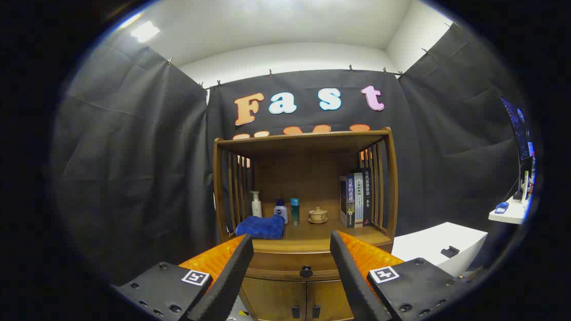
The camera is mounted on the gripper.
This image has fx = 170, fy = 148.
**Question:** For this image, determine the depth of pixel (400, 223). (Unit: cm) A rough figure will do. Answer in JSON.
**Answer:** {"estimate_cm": 105}

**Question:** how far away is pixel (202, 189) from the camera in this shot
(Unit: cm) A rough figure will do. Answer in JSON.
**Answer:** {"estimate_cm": 127}

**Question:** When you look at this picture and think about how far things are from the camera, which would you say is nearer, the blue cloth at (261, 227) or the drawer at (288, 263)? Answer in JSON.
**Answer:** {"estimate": "drawer"}

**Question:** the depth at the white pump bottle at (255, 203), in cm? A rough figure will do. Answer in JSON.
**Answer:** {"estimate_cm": 79}

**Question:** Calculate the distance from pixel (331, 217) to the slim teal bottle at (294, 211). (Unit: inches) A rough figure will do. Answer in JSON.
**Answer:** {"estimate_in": 8}

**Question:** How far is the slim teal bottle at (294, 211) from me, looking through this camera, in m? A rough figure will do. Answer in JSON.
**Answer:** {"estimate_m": 0.77}

